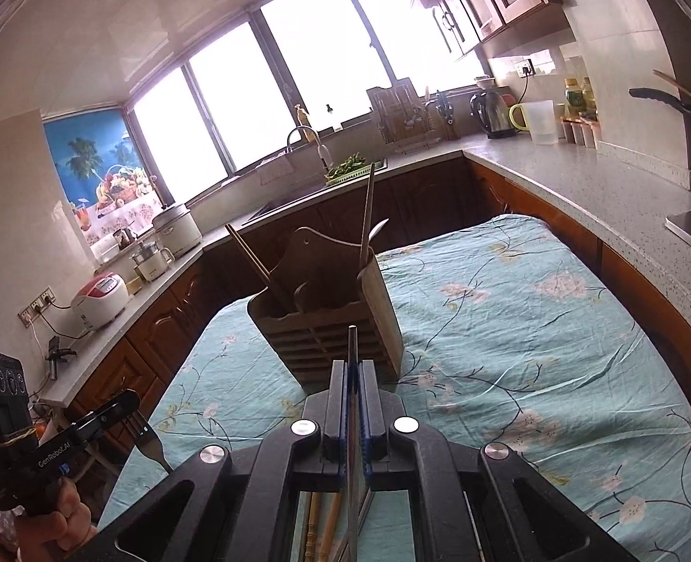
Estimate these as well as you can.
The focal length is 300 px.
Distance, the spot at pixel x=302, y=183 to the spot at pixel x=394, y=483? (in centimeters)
Roughly 177.5 cm
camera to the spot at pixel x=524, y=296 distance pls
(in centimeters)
Roughly 32.4 cm
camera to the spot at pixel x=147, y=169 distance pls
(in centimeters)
Roughly 181.7 cm
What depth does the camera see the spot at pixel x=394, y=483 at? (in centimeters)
Roughly 6.4 cm
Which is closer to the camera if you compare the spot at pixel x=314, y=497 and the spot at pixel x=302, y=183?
The spot at pixel x=314, y=497
